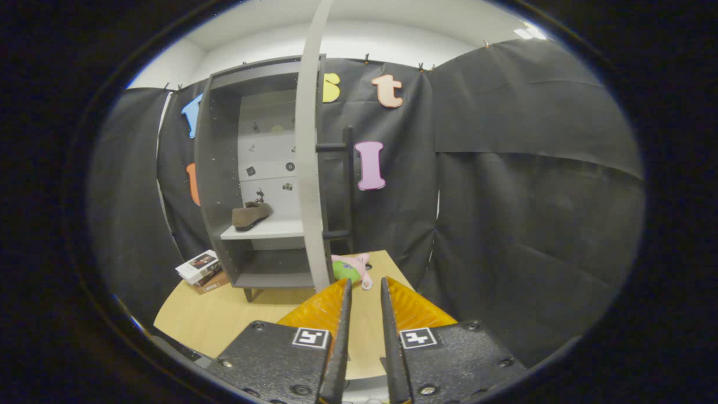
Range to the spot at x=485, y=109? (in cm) I'd estimate 58.7cm.
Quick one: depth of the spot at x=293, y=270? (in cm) 63.8cm, roughly.
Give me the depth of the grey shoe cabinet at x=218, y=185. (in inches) About 20.7in from the camera.
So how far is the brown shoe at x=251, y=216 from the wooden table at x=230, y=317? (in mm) Approximately 475mm.
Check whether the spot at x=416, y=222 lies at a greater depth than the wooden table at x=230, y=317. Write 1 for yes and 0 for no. 1
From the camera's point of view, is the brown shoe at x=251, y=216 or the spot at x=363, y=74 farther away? The farther one is the spot at x=363, y=74.
